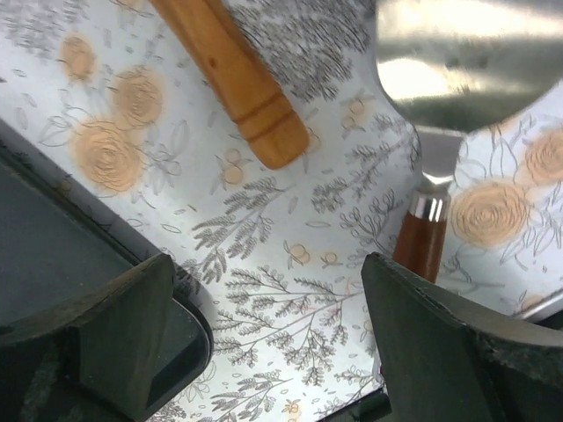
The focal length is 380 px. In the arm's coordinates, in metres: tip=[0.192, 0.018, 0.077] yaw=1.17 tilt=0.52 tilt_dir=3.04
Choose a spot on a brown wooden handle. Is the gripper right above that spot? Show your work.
Brown wooden handle: at (418, 254)
Spot straight below the gripper: (292, 198)
Gap right in the picture ≈ 0.069 m
Gap up in the picture ≈ -0.021 m
Picture right, in the arm's axes = (cos(yaw), sin(yaw)) = (cos(1.17), sin(1.17)) = (0.390, 0.921)
Picture up, in the arm's axes = (-sin(yaw), cos(yaw)) = (-0.921, 0.390)
Move = gap right × picture right + gap up × picture up = 0.069 × (0.390, 0.921) + (-0.021) × (-0.921, 0.390) = (0.046, 0.055) m
Target = tip + move = (0.192, 0.018) + (0.046, 0.055) = (0.238, 0.073) m
Length of the move = √(0.046² + 0.055²) = 0.072 m
Lined up (within 0.02 m)? 0.072 ≥ 0.02, so no
